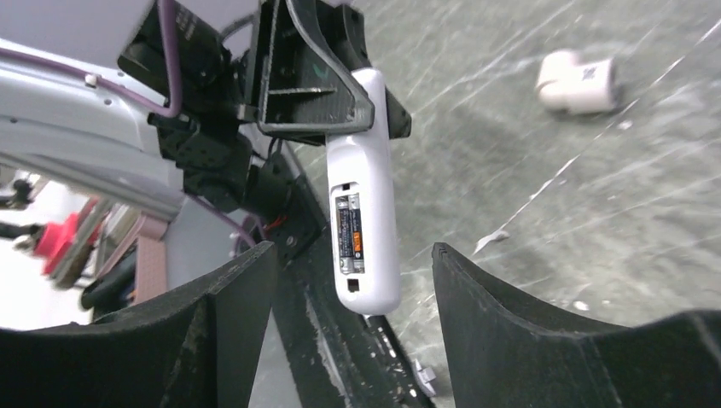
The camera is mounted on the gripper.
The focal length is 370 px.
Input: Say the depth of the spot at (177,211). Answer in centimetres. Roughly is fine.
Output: approx. 76 cm
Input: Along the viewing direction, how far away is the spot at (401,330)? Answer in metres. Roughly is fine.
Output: approx. 0.33 m
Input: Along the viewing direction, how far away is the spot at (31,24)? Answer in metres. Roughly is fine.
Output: approx. 0.53 m
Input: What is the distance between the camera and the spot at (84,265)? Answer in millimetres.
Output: approx. 1254 mm
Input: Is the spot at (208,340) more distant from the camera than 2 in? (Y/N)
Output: Y
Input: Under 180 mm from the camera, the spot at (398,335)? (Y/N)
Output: N
